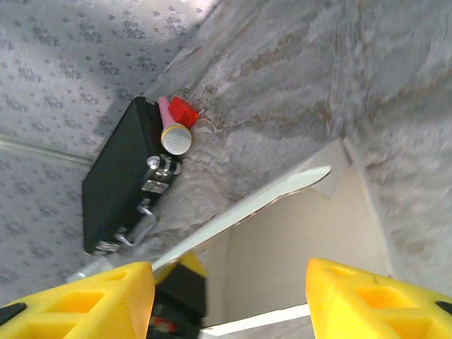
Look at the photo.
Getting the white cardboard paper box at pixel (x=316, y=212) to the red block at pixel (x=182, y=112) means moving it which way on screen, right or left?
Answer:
Left.
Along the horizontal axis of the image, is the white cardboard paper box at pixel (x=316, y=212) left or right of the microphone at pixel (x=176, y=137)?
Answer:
Right.
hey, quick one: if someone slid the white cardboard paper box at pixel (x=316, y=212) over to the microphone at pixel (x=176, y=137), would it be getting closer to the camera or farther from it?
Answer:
Farther.
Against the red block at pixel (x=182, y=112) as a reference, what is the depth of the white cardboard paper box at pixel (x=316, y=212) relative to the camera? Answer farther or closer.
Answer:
Closer.
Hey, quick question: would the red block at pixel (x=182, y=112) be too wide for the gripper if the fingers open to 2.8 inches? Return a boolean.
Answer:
False
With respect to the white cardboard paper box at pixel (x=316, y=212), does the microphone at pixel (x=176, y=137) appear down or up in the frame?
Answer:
Up.
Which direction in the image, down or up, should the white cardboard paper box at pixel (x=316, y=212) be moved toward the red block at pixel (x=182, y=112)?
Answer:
Up.
